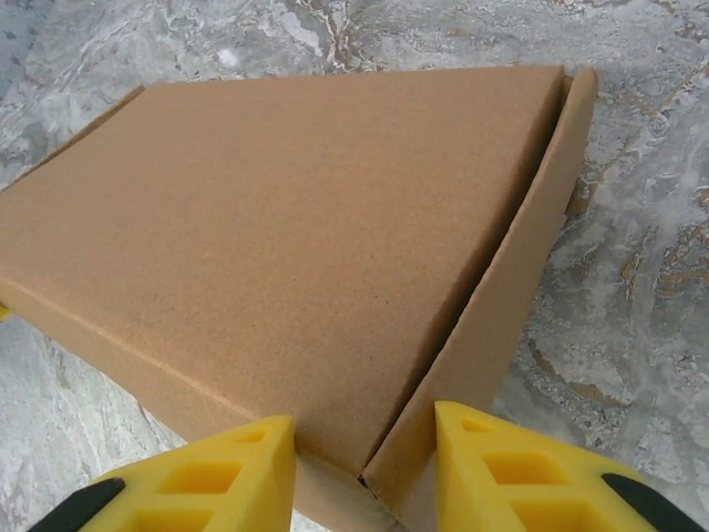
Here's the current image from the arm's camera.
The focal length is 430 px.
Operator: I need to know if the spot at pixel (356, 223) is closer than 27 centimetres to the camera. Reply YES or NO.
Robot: YES.
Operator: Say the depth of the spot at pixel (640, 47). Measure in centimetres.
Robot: ~19.5 centimetres.
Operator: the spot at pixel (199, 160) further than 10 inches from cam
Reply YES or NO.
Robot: NO.
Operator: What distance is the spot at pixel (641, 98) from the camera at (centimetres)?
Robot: ~18.7 centimetres.
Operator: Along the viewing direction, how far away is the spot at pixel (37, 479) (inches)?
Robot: ~11.6 inches.
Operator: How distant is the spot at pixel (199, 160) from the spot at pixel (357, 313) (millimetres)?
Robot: ~124 millimetres.
